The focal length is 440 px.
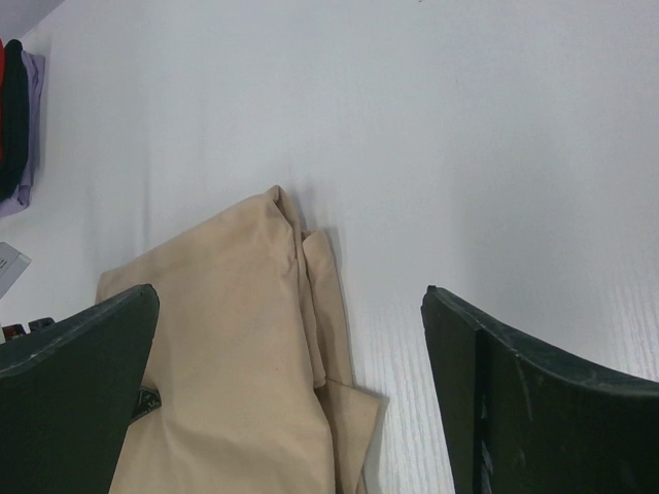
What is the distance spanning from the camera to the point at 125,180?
452 mm

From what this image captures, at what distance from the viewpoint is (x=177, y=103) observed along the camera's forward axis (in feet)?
1.411

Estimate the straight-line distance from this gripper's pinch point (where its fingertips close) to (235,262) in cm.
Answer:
21.2

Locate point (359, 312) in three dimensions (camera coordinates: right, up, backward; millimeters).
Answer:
(20, -44, -298)

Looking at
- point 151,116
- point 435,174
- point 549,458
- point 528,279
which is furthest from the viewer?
point 151,116

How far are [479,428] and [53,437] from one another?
0.091 meters

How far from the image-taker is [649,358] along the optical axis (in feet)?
0.726

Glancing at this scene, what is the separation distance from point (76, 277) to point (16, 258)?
6.89 inches

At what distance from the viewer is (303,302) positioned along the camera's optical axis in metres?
0.312

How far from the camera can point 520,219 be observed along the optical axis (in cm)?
26.0

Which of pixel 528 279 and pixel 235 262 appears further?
pixel 235 262

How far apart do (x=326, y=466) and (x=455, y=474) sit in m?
0.187

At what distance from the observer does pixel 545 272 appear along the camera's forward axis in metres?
0.249

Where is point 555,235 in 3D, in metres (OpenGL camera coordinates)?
(0.123, 0.007, -0.250)

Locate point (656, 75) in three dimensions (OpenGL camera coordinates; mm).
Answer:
(171, 90, -240)

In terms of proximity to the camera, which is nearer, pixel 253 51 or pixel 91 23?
pixel 253 51

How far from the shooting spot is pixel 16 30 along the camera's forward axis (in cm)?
62.8

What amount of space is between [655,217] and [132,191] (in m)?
0.426

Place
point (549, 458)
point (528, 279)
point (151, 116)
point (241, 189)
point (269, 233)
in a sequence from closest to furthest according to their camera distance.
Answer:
point (549, 458)
point (528, 279)
point (269, 233)
point (241, 189)
point (151, 116)

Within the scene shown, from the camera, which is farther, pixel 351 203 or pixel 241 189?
pixel 241 189

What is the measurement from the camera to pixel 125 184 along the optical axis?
45.1 centimetres

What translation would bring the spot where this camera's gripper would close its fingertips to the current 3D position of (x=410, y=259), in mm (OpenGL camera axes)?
(67, 9, -139)

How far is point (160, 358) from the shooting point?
0.375 meters

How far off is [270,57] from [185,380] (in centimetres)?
28.4

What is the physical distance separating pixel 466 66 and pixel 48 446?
11.70 inches

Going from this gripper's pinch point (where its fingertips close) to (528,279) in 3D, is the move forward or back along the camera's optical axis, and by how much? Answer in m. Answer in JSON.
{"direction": "forward", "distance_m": 0.104}

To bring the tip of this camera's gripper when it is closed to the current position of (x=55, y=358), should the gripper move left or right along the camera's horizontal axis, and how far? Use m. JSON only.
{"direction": "left", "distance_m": 0.041}
